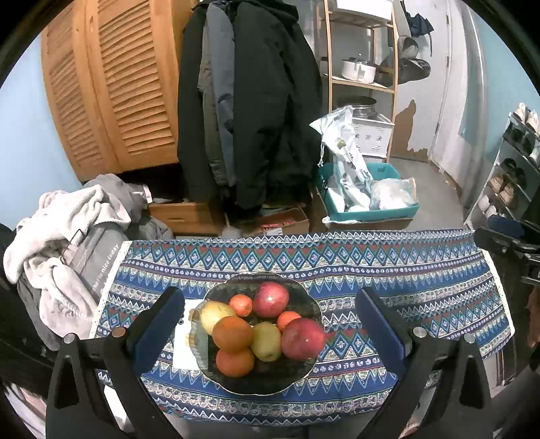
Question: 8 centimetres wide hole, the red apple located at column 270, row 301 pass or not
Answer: Yes

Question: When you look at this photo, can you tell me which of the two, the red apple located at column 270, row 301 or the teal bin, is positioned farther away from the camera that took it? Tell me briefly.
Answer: Farther: the teal bin

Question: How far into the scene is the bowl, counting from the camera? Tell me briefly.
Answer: I'd say 28.6 centimetres.

